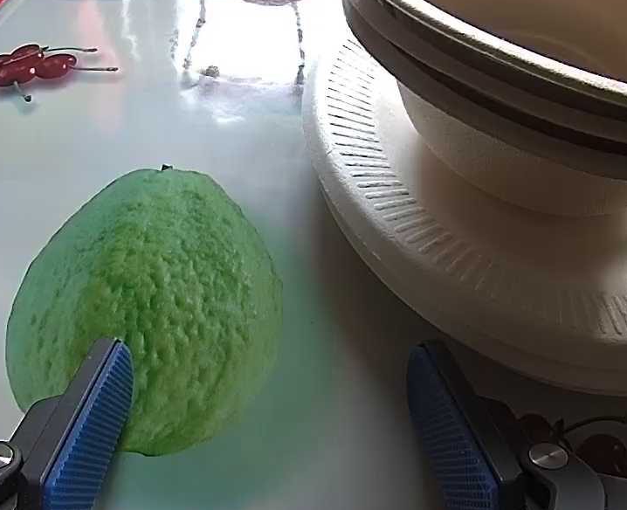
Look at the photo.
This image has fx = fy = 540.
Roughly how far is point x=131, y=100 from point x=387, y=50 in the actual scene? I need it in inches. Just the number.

4.4

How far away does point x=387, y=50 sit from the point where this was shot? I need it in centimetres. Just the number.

11.4

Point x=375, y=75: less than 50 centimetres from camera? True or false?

True

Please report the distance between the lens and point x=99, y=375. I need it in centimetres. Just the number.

10.2

